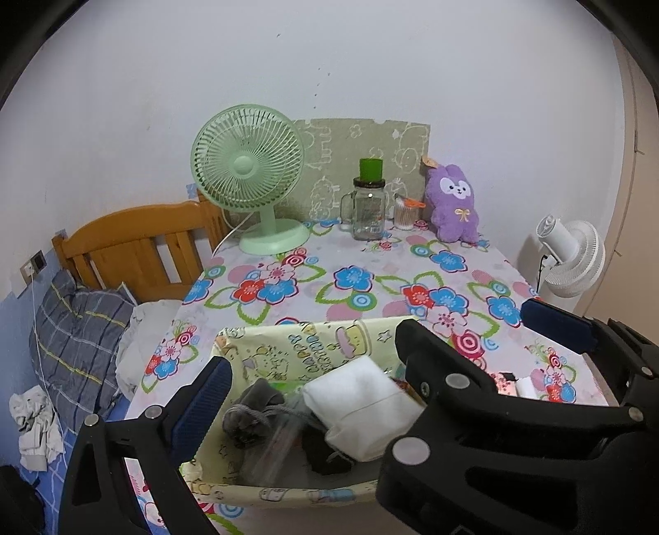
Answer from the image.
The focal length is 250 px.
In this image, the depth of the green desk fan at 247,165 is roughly 39 cm.
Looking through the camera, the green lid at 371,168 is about 50 cm away.
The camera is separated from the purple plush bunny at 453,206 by 55 cm.
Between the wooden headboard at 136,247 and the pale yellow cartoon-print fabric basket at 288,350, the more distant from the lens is the wooden headboard.
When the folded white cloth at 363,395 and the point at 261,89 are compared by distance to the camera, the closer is the folded white cloth at 363,395.
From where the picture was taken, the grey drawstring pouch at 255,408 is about 18 cm away.
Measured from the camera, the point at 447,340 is 33 cm away.
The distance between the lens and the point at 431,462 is 4 cm.
